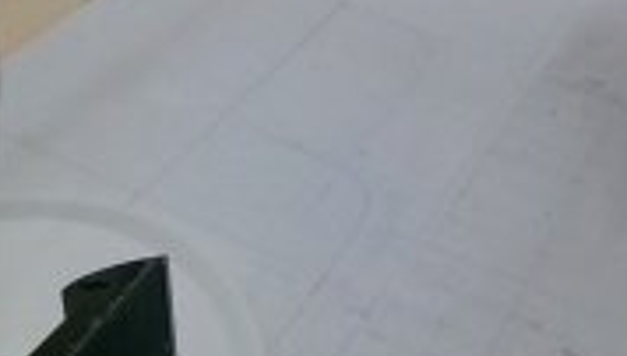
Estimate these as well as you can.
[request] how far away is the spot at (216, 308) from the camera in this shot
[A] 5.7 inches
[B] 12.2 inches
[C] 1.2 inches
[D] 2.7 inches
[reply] [B]
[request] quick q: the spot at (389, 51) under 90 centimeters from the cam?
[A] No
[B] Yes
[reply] [B]
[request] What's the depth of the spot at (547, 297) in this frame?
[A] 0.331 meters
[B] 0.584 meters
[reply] [A]
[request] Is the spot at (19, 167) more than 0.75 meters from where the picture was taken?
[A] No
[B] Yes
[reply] [A]
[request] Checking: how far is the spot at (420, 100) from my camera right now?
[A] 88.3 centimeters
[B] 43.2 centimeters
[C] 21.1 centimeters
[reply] [B]
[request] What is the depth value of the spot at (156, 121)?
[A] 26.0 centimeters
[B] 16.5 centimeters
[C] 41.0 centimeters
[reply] [C]
